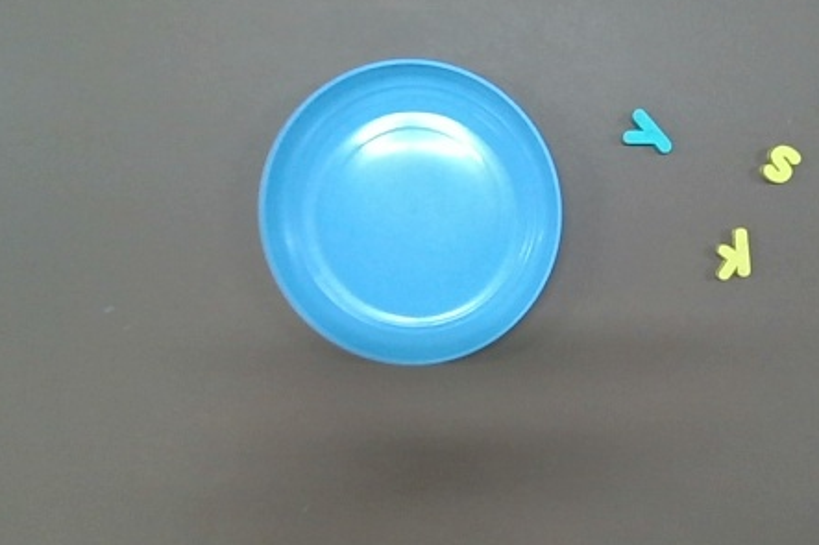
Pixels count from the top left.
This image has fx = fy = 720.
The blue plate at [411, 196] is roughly 197 mm across.
